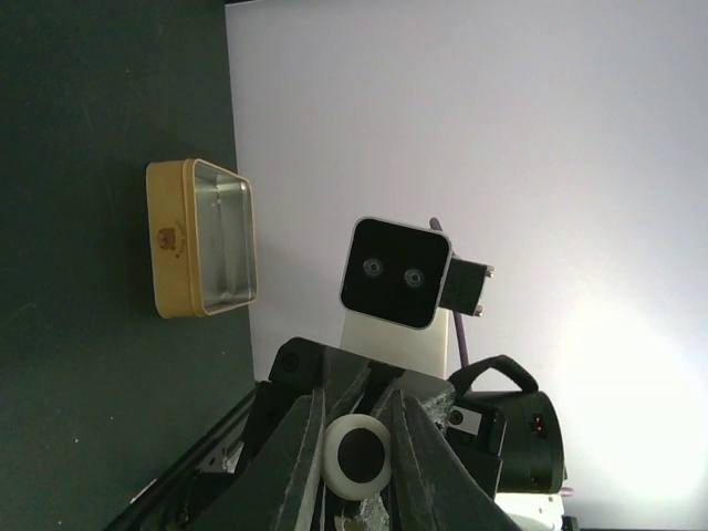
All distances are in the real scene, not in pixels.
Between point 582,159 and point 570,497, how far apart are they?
59.3 cm

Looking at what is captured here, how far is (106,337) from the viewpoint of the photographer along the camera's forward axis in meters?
0.411

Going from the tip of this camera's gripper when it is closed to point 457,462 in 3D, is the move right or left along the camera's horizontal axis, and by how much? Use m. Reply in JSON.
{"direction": "right", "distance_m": 0.017}

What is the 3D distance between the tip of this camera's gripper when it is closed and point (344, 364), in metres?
0.060

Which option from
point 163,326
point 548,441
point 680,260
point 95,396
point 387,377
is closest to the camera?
point 387,377

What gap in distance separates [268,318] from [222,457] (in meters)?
0.774

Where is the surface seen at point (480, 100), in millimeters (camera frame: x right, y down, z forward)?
(218, -295, 756)

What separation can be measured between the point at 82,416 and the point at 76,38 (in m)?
0.341

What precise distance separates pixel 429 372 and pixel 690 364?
2.480 ft

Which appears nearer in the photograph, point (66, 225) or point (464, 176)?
point (66, 225)

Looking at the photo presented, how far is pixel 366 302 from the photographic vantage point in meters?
0.187

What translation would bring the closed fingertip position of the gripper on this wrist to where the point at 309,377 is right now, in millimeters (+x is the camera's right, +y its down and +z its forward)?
(-20, 11, 81)

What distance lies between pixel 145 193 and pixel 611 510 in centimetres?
89.4

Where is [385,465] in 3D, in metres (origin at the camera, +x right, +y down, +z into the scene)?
(0.005, 0.034, 0.075)

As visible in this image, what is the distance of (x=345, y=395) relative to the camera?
0.432ft

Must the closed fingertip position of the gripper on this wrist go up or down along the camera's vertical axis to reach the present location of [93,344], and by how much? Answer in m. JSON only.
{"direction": "down", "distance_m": 0.036}

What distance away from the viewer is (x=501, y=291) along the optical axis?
0.757m

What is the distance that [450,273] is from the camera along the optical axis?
0.608 ft

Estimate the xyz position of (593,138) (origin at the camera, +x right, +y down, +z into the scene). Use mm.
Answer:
(401, -220, 727)

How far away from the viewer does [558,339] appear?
0.748 metres

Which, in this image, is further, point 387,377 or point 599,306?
point 599,306

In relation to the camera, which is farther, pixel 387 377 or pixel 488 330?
pixel 488 330

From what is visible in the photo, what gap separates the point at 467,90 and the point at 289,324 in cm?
53.0

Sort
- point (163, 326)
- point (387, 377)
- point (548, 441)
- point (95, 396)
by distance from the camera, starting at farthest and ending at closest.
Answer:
point (163, 326)
point (95, 396)
point (548, 441)
point (387, 377)

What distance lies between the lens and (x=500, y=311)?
2.489 feet

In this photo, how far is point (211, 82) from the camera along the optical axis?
0.676 metres

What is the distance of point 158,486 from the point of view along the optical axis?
0.470 meters
